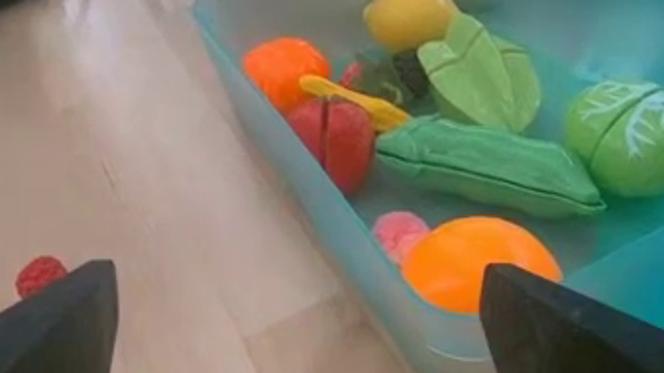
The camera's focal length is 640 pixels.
Prompt: I'm wondering whether the green pod at pixel (482, 163) is less wide than 2 centimeters.
Response: nope

Prompt: Distance from camera: which is greater, the green pod at pixel (482, 163) or the lemon? Answer in a sentence.
Response: In terms of distance to the camera, between the green pod at pixel (482, 163) and the lemon the larger belongs to the lemon.

Prompt: Can you measure the green pod at pixel (482, 163) to the lemon at pixel (409, 14)? Answer in a sentence.
Response: The Euclidean distance from the green pod at pixel (482, 163) to the lemon at pixel (409, 14) measures 12.5 centimeters.

